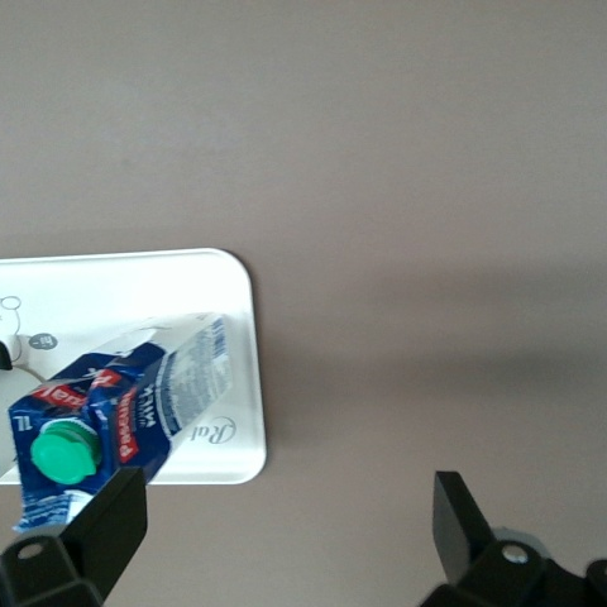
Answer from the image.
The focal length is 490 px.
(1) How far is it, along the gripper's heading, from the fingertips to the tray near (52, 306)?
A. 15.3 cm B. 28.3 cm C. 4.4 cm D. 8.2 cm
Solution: B.
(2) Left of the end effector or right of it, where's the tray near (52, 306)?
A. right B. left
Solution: B.
